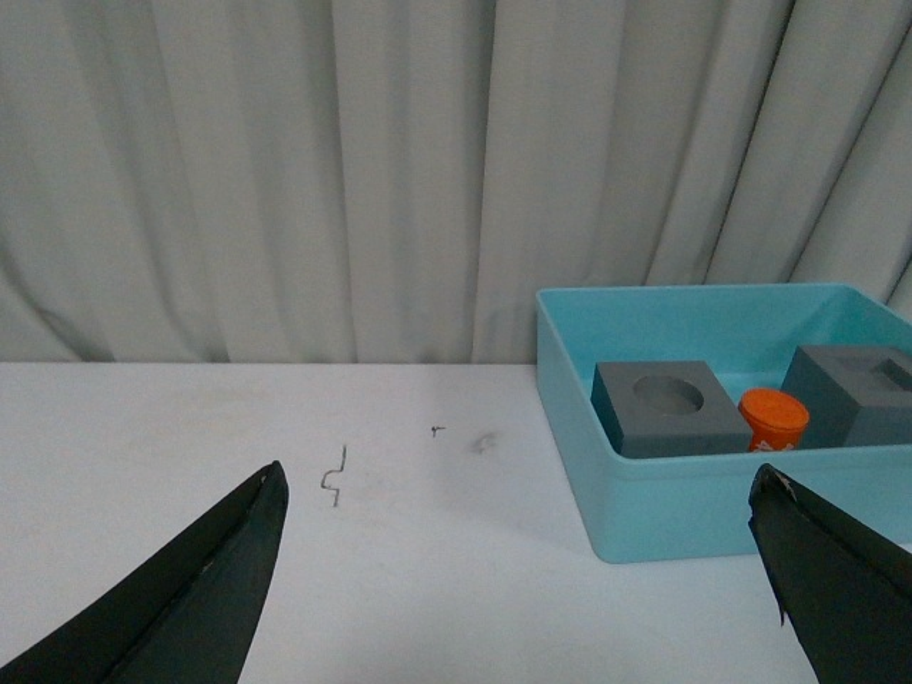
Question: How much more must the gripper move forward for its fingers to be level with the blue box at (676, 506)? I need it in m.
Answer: 0.182 m ahead.

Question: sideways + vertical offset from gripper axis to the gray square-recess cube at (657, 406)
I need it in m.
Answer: The gripper should go 0.144 m to the right and 0.182 m down.

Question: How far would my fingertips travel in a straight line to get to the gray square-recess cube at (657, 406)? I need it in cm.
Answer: approx 35.8 cm

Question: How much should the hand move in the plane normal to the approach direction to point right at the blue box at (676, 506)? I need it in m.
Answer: To center the blue box at (676, 506) on the tool axis, the gripper moves 0.130 m to the right and 0.194 m down.

